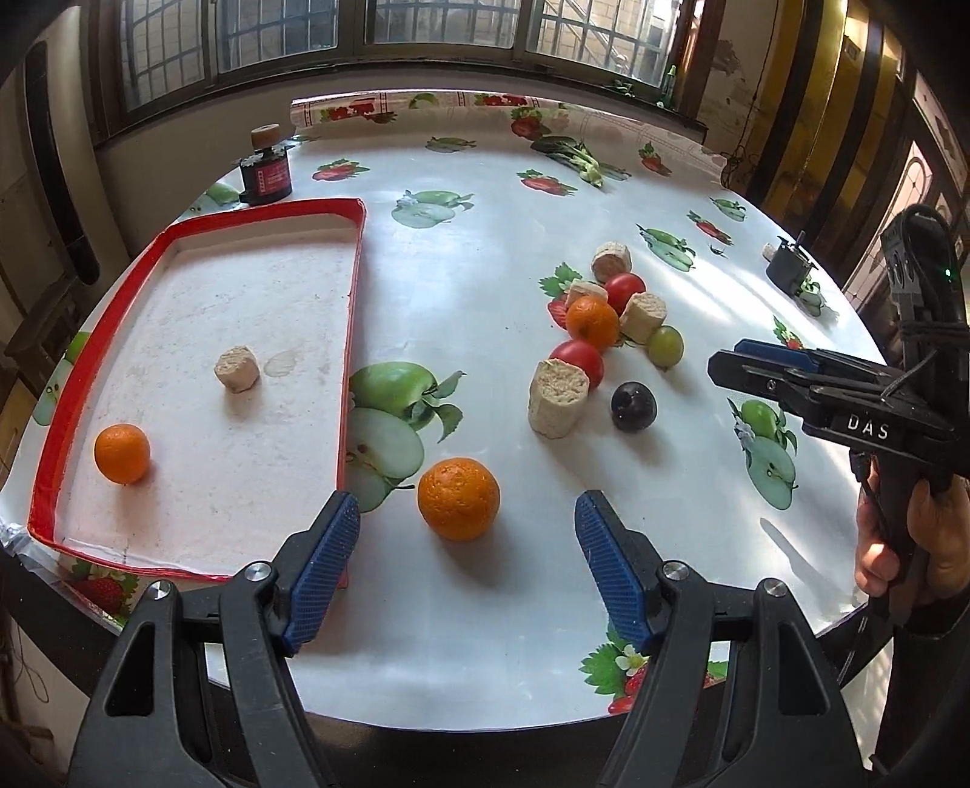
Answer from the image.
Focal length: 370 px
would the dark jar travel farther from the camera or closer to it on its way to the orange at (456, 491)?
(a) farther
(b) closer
b

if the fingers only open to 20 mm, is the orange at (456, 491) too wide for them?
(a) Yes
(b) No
a

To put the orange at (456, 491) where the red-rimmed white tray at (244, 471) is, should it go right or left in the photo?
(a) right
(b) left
b

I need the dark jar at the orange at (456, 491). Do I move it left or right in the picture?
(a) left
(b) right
b

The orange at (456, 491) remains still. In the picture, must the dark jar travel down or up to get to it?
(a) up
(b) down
b

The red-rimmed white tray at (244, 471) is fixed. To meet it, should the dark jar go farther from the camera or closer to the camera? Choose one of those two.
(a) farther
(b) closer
b

